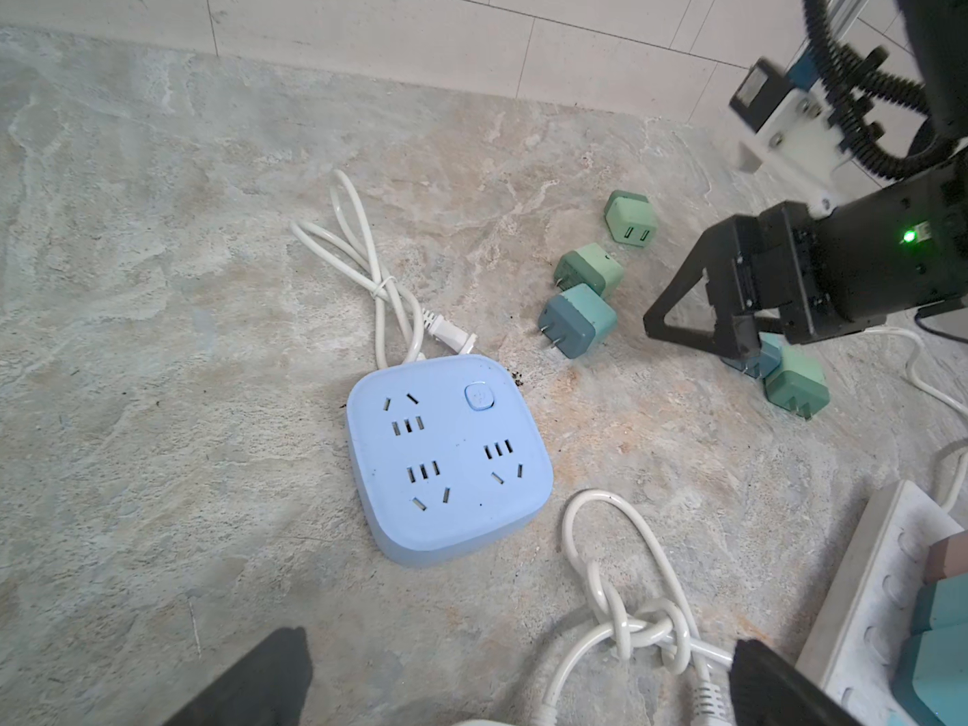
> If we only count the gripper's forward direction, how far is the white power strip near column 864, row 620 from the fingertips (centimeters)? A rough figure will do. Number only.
11
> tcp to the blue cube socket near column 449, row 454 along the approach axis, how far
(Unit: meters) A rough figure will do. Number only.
0.13
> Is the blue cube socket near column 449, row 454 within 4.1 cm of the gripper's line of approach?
no
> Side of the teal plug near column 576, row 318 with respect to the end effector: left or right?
right
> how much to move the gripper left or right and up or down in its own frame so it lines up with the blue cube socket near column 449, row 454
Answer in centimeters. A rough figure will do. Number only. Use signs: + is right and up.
[-3, -5]
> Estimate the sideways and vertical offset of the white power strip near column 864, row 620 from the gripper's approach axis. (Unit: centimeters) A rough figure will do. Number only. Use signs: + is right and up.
[20, -14]
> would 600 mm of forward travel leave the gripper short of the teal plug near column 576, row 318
no
